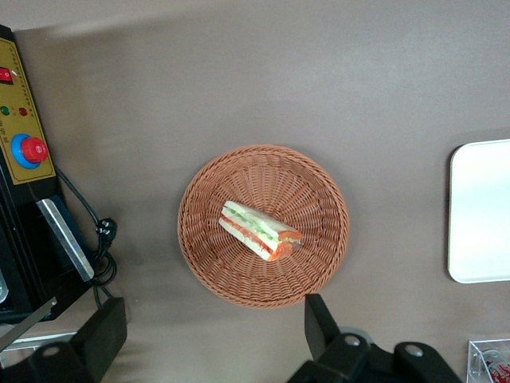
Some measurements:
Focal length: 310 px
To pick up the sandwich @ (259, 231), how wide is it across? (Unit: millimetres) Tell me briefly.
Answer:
Approximately 62mm.
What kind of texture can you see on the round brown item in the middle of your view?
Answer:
It has a woven, wicker-like texture.
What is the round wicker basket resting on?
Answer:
It is resting on a plain grey surface.
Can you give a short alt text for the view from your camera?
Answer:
Sandwich in a round wicker basket, seen from above
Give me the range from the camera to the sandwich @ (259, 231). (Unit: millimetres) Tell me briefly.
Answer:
It's 481mm away.
